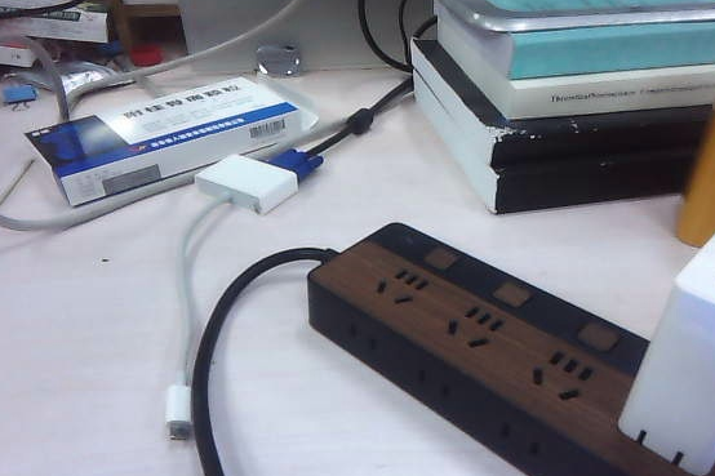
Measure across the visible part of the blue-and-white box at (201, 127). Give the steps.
Actual size ≈ 18.6 cm
Endpoints: (52, 168), (291, 103)
Apparent size = sqrt((291 - 52)^2 + (168 - 103)^2) = 248 px
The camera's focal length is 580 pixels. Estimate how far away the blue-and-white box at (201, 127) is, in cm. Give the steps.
Distance from the camera = focal length * actual size / apparent size = 580 * 18.6 / 248 = 43.5 cm
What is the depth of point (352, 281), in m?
0.290
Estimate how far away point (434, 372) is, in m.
0.254
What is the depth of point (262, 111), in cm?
47.5
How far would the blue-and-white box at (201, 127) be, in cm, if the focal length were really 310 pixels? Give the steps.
Distance from the camera = focal length * actual size / apparent size = 310 * 18.6 / 248 = 23.2 cm
